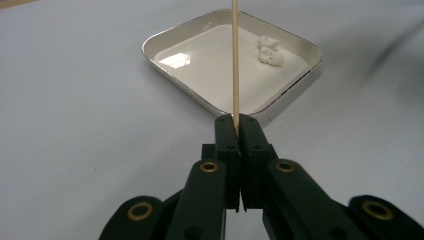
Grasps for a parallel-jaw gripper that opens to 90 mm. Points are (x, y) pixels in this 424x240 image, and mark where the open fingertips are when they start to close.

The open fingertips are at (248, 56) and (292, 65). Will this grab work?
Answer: Yes

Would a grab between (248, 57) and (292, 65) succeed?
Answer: Yes

